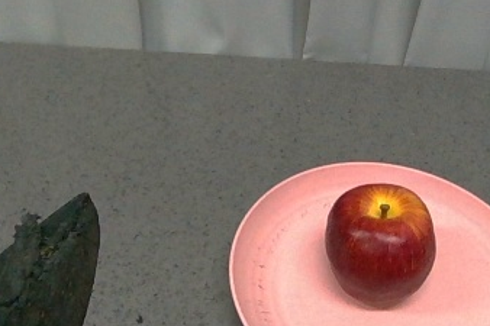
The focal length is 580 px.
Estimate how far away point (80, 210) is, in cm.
9.1
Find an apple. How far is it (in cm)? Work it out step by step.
Position in the image: (379, 222)
Edge pixels: (370, 184), (391, 306)
Apparent span = √((391 - 370)² + (306 - 184)²) = 124 px
Real span ≈ 8.4 cm
Distance from the camera = focal length × real span / apparent span = 580 × 8.4 / 124 = 39.3 cm
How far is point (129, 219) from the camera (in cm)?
47.9
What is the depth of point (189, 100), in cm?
63.4
